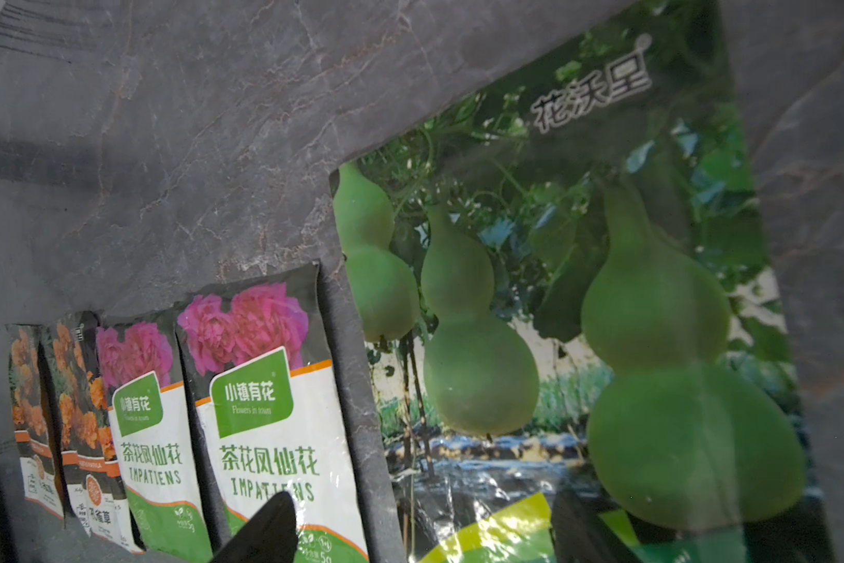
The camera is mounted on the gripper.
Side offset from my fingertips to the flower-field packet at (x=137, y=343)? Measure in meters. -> Should be 0.182 m left.
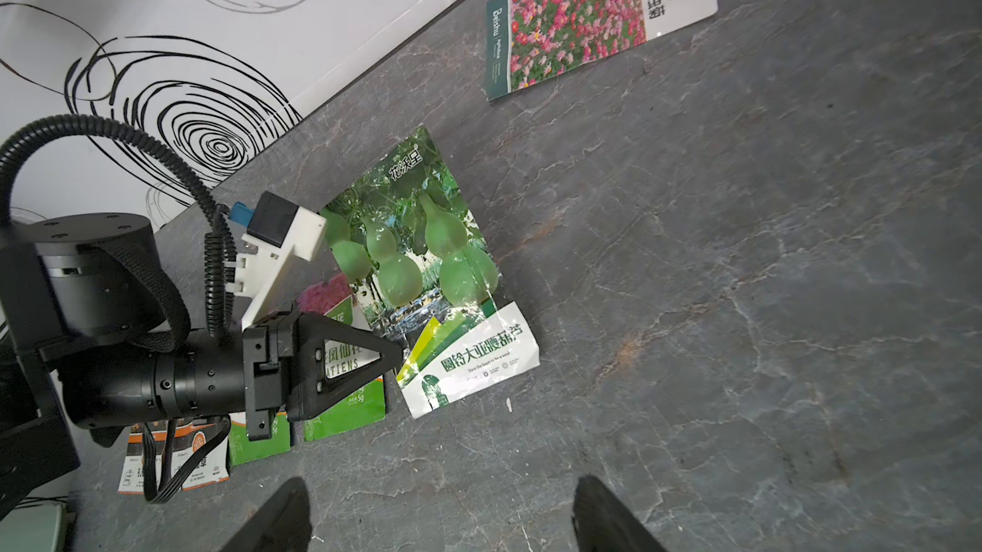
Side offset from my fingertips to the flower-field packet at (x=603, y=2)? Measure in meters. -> Should be 0.129 m right.
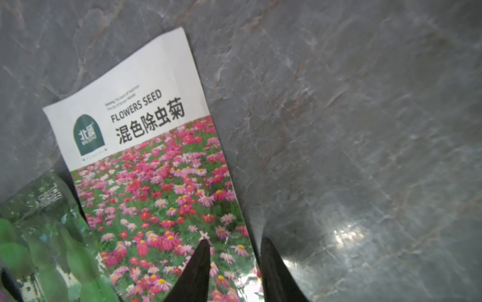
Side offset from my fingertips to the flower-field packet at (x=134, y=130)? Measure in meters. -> Should be 0.064 m left.
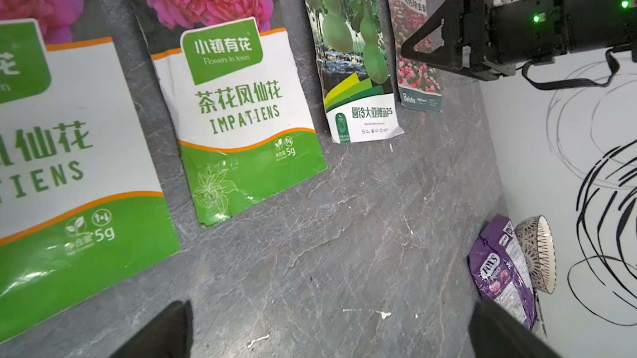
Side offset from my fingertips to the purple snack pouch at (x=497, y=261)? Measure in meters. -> Should be 0.244 m right.
